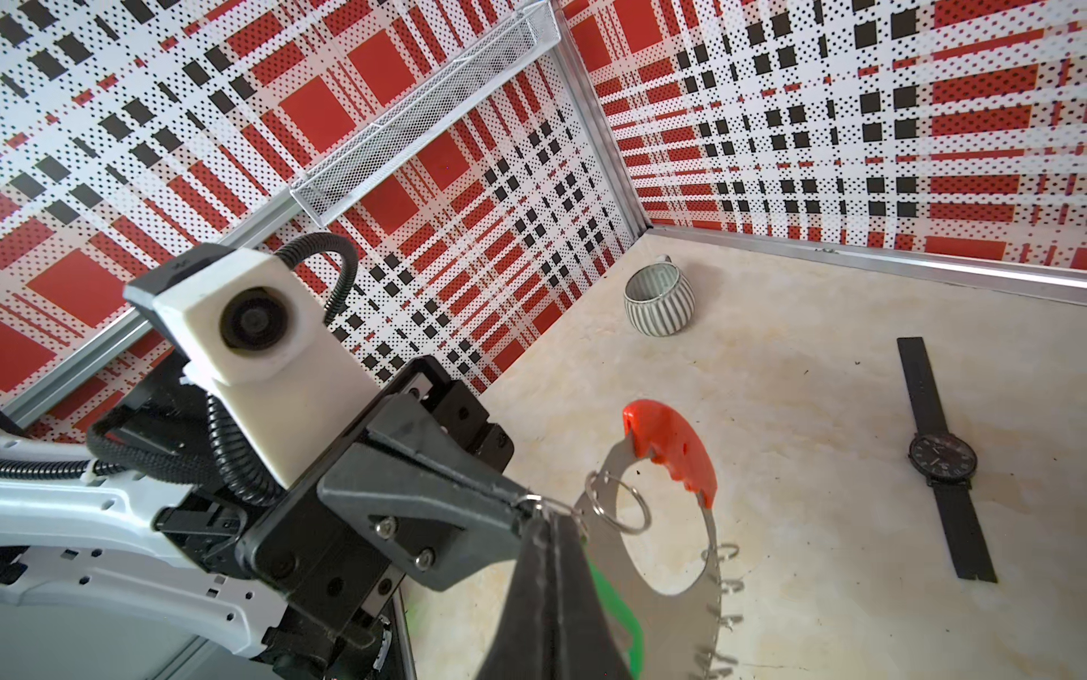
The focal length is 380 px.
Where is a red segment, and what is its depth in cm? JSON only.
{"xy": [315, 109], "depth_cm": 54.7}
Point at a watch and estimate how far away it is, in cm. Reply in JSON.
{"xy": [941, 457], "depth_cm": 32.1}
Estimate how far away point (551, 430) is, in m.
0.580
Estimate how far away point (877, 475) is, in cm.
34.0
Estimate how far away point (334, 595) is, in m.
0.146
